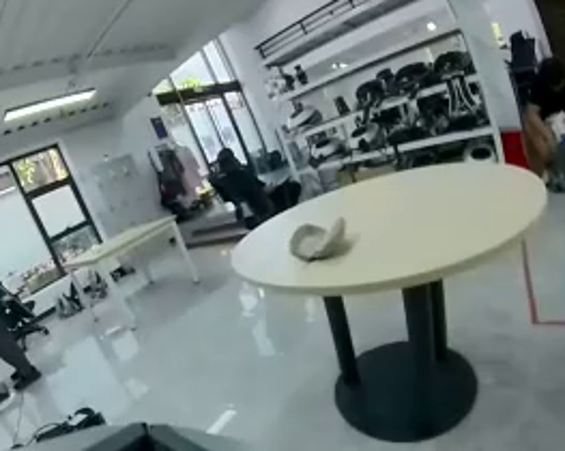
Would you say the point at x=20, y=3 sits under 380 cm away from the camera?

yes

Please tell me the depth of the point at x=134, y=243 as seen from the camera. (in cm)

It's roughly 270 cm from the lens.

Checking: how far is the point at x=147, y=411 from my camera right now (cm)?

150 cm or so.

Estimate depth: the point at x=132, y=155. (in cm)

Estimated at 523 cm.

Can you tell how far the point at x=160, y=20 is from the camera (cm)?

About 341 cm.

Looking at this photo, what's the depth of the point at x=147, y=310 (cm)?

That's 298 cm.

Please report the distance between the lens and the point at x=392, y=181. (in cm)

I'd say 144 cm.

